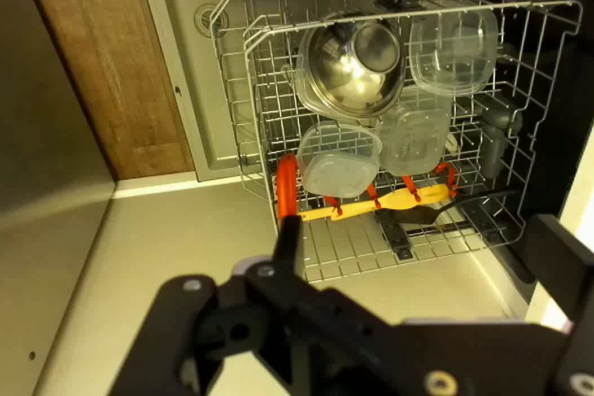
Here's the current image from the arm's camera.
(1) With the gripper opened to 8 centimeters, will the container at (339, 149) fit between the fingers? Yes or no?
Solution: No.
